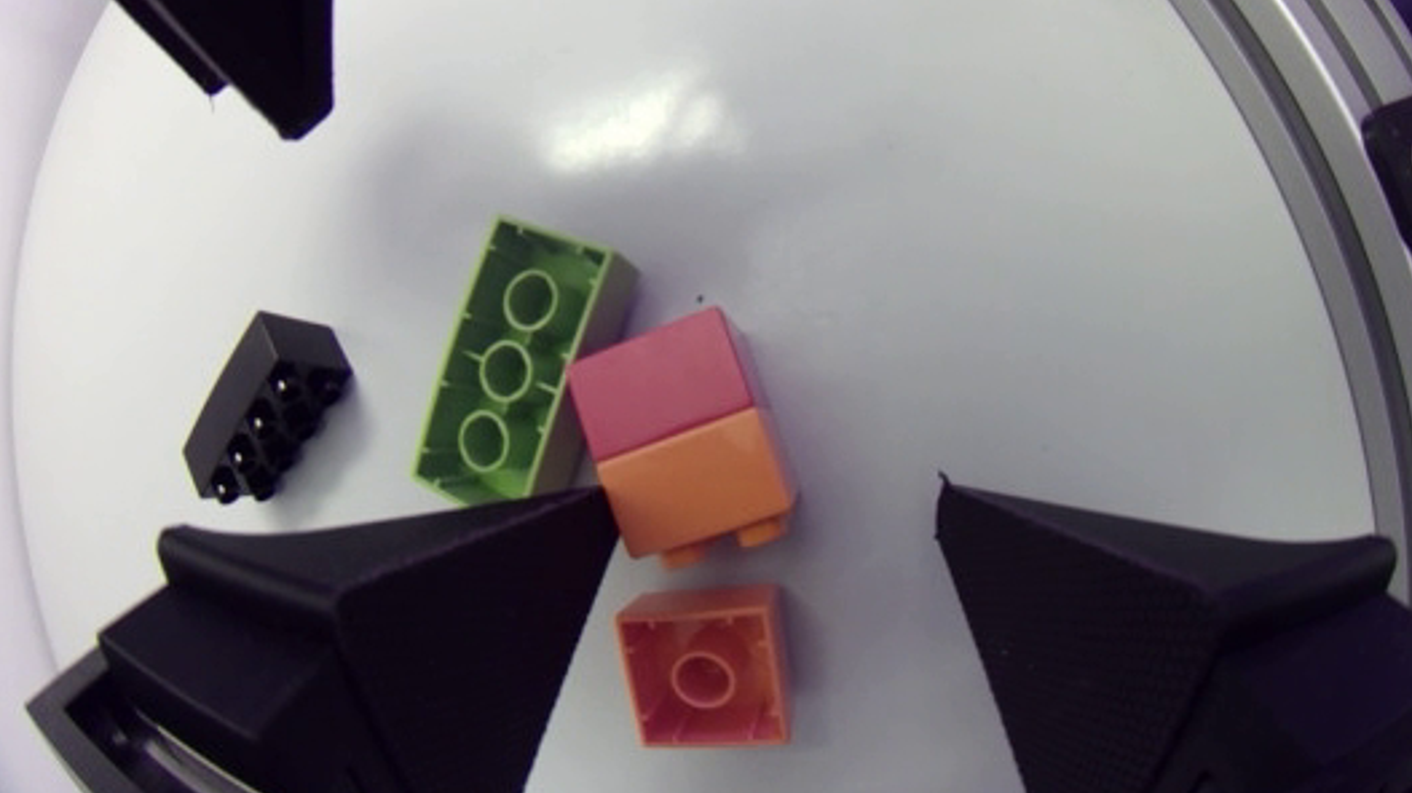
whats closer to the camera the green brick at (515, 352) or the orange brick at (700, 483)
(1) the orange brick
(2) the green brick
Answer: 1
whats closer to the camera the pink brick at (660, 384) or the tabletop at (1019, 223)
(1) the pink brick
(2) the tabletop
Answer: 1
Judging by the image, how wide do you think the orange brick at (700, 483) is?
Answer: 1.9 cm.
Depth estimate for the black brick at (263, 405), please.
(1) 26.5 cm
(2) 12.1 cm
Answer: 2
